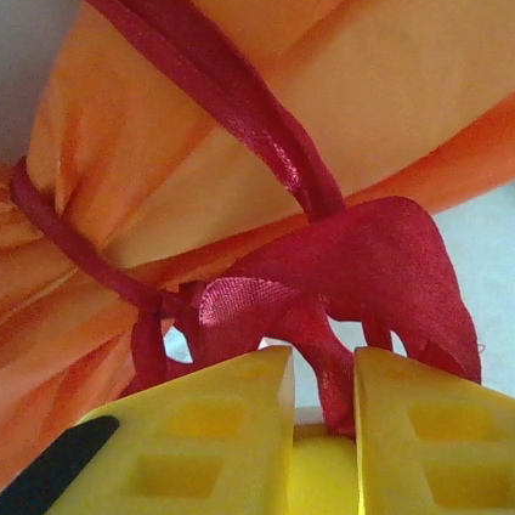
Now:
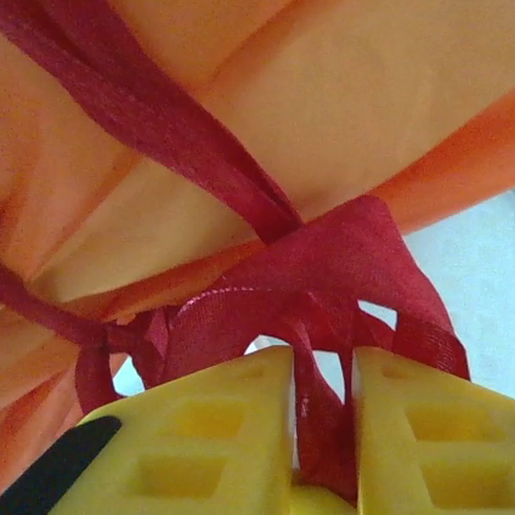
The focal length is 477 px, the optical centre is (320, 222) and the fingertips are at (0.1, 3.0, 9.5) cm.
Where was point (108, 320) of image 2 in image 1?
[164, 286]
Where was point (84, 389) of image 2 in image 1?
[139, 352]
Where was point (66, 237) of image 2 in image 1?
[135, 207]
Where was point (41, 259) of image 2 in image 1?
[112, 227]
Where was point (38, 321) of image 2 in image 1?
[105, 285]
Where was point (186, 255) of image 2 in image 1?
[240, 226]
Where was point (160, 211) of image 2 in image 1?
[221, 185]
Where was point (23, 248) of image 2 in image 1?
[97, 217]
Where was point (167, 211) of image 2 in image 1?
[225, 184]
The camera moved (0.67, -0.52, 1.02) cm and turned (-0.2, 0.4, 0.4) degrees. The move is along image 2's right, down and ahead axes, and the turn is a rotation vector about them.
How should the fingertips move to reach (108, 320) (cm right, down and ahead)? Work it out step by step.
In image 1: (164, 286)
Lens distortion: small
Corrected for the turn = (164, 286) rotated by (0.2, -0.4, -0.4) degrees = (161, 286)
Shift in x = 161 - 108 = 53 px
Pixels from centre = 161 - 320 = -159 px
Depth = (focal length * move right - pixels from centre * move ahead) / shift = (477 * 0.67 - (-159) * 1.02) / 53 = (319.59 - (-162.18)) / 53 = 481.77 / 53 = 9.1 cm
Right of the camera = (x - centre x) * depth / focal length = (108 - 320) * 9.1 / 477 = -4.0 cm
Down from the camera = (y - centre y) * depth / focal length = (320 - 222) * 9.1 / 477 = 1.9 cm
Offset = (right, down, depth) - fingertips = (-4.0, 1.9, 9.1) - (0.1, 3.0, 9.5) = (-4.1, -1.1, -0.4) cm
Between the fingers? maybe
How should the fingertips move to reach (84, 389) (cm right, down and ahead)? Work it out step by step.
In image 1: (139, 352)
Lens distortion: small
Corrected for the turn = (139, 352) rotated by (0.2, -0.4, -0.4) degrees = (136, 352)
Shift in x = 136 - 84 = 52 px
Pixels from centre = 136 - 320 = -184 px
Depth = (focal length * move right - pixels from centre * move ahead) / shift = (477 * 0.67 - (-184) * 1.02) / 52 = (319.59 - (-187.68)) / 52 = 507.27 / 52 = 9.8 cm
Right of the camera = (x - centre x) * depth / focal length = (84 - 320) * 9.8 / 477 = -4.8 cm
Down from the camera = (y - centre y) * depth / focal length = (389 - 222) * 9.8 / 477 = 3.4 cm
Offset = (right, down, depth) - fingertips = (-4.8, 3.4, 9.8) - (0.1, 3.0, 9.5) = (-4.9, 0.4, 0.3) cm
Between the fingers? maybe
